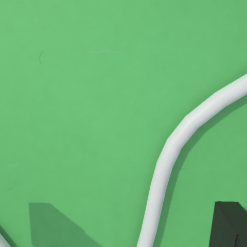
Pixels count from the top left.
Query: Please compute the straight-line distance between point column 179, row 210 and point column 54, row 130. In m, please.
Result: 0.063 m
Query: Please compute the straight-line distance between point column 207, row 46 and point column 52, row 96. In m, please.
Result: 0.061 m
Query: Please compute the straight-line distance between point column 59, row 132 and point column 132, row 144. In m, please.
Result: 0.030 m
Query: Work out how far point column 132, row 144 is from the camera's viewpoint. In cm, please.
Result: 11.9 cm
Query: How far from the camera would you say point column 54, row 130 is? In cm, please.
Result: 11.6 cm
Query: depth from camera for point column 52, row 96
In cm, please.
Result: 11.2 cm
